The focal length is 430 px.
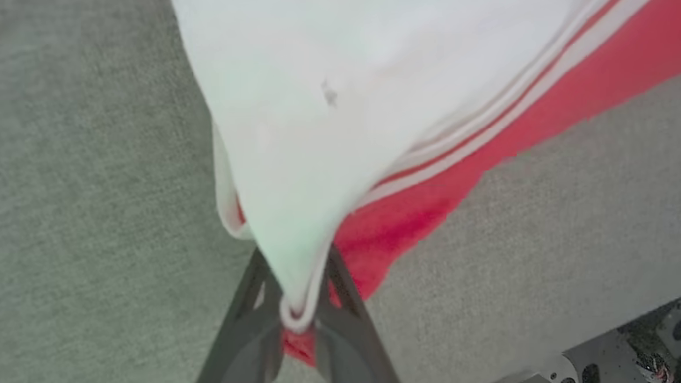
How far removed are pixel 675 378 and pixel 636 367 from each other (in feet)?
0.19

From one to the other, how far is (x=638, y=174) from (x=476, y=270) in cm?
7.2

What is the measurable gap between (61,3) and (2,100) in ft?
0.10

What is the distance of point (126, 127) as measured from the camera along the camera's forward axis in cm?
11.3

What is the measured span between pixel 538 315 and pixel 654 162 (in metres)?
0.07

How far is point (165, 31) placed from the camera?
108 millimetres

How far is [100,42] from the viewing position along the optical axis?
0.10 meters

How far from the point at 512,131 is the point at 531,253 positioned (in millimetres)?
55

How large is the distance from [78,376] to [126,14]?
113mm

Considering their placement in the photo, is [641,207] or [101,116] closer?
[101,116]

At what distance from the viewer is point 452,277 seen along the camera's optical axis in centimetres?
16.1

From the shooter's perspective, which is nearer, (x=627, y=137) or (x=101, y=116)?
(x=101, y=116)

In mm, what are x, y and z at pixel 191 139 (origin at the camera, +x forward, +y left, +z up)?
(120, 42, 15)

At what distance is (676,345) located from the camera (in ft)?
1.62

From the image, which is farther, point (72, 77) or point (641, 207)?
point (641, 207)

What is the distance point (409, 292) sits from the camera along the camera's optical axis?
0.16 metres

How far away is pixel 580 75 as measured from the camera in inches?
5.26

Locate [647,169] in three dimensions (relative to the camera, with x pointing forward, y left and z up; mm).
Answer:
(170, -115, 8)

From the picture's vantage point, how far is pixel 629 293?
7.42 inches

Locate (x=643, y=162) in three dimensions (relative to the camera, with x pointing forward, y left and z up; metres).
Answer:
(0.169, -0.113, 0.011)

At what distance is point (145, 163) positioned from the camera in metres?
0.12
